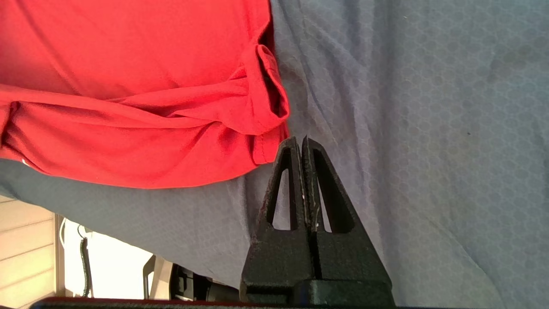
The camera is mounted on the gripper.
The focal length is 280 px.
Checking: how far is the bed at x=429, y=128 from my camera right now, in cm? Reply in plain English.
The depth is 18.8 cm.

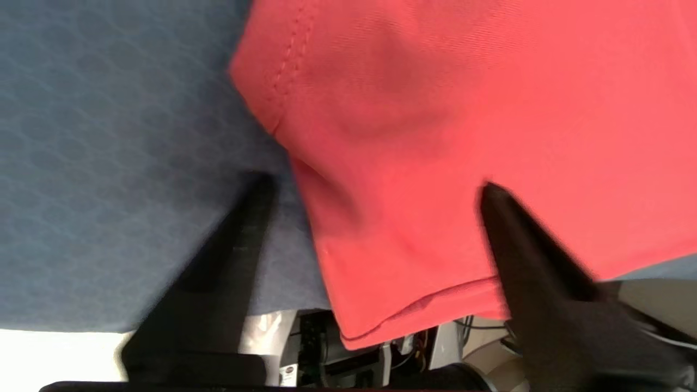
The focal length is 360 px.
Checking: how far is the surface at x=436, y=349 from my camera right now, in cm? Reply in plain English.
The depth is 67.0 cm.

